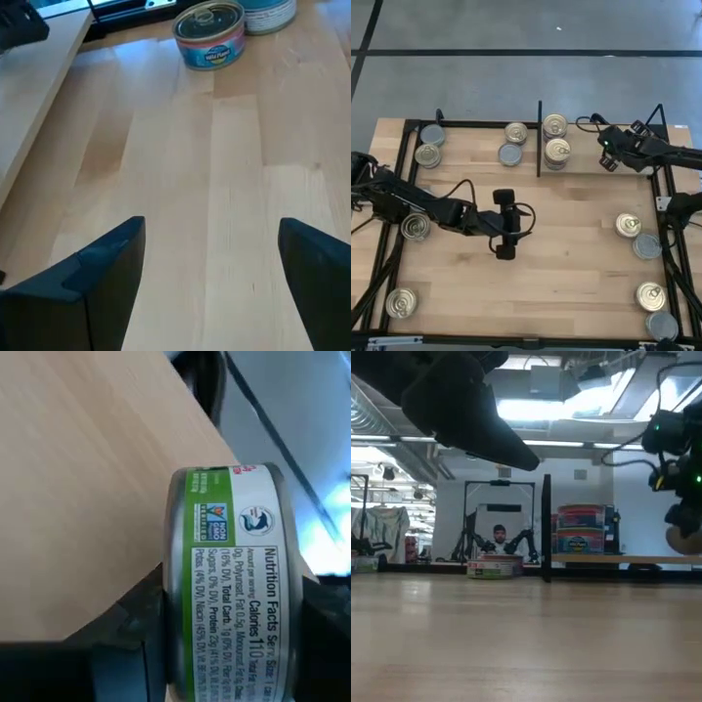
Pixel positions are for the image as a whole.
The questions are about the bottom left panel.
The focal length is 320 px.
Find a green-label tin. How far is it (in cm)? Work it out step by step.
Pixel: (230, 580)
Endpoints: (164, 582), (301, 582)
Size in pixels = 301 - 164 = 137 px
Real size ≈ 3.5 cm
Distance from the camera = focal length * real size / size in pixels = 320 * 3.5 / 137 = 8.2 cm
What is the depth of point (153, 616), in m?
0.071
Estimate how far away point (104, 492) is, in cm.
14.6
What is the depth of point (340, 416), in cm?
216.5
